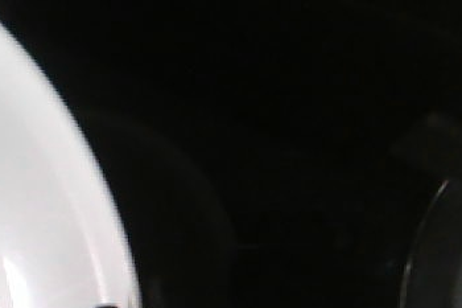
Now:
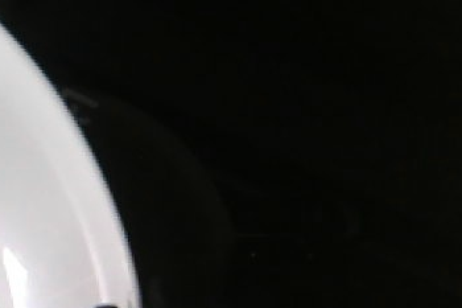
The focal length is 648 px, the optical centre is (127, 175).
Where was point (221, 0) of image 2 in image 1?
hidden
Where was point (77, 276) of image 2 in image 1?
moved
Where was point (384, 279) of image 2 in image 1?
out of view
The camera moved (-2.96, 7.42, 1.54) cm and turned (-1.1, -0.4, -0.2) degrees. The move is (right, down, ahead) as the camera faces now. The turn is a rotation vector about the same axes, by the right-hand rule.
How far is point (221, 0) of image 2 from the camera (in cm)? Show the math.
Same point in image 1: hidden, so can't triangulate
Estimated depth ≈ 19.7 cm
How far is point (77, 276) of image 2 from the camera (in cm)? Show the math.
Same point in image 1: it moved, so can't triangulate
Estimated depth ≈ 13.1 cm
